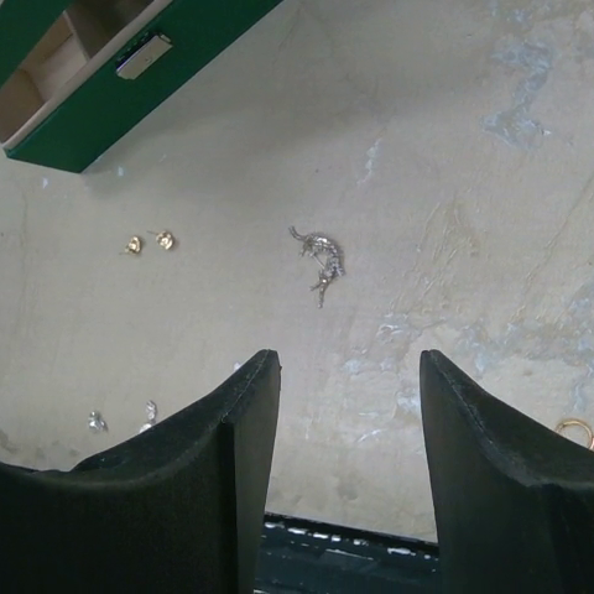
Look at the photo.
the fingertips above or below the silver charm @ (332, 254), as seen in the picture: below
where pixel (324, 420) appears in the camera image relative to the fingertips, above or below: below
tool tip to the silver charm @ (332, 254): 19.2 cm
